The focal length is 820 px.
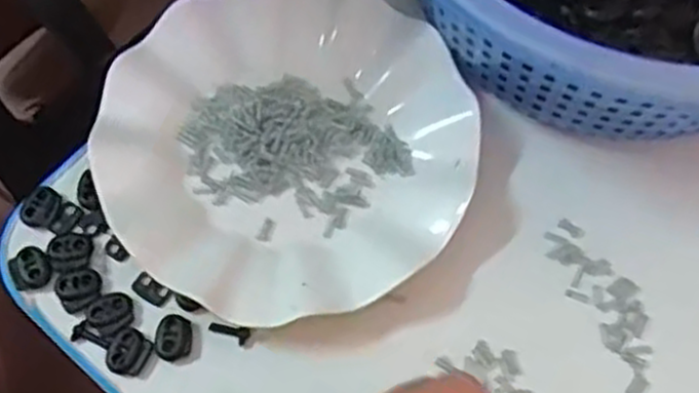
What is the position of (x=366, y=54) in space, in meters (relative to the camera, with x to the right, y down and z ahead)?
(0.009, -0.074, 0.433)

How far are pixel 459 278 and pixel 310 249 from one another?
0.072 metres

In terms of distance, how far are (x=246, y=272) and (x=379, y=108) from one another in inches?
4.47

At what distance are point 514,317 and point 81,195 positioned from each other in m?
0.218

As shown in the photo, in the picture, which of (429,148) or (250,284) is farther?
(429,148)

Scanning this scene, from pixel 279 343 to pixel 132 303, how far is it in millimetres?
72

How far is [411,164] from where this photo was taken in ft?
1.337

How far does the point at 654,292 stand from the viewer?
39.1cm

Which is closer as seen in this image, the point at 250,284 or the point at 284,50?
the point at 250,284

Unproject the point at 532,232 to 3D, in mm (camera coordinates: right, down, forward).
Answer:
(88, 18, 401)

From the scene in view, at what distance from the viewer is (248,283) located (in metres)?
0.369

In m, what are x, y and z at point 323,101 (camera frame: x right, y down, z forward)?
(-0.013, -0.049, 0.425)

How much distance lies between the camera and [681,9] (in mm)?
402

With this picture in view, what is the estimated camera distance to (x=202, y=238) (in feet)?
1.271

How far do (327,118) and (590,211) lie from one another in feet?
0.449

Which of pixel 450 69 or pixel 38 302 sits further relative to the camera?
pixel 450 69

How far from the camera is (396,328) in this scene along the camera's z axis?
1.240 feet

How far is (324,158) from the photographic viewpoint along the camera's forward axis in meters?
0.409

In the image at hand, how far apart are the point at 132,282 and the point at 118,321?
2.1 cm

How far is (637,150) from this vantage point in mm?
422

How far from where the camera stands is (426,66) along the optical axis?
42.6cm
